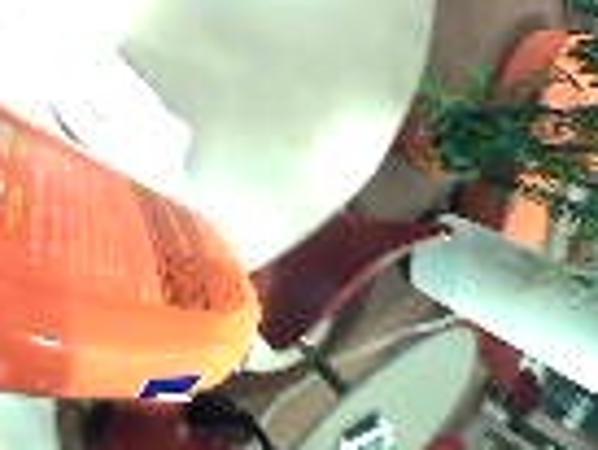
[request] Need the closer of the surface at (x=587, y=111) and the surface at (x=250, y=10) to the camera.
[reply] The surface at (x=250, y=10).
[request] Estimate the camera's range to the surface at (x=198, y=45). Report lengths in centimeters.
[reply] About 35.6 centimeters.
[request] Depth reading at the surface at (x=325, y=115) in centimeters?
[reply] About 47.6 centimeters.
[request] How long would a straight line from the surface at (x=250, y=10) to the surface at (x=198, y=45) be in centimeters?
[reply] About 8.5 centimeters.
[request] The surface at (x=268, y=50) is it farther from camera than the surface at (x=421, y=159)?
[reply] No.
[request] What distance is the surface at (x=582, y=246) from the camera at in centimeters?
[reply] About 243.0 centimeters.
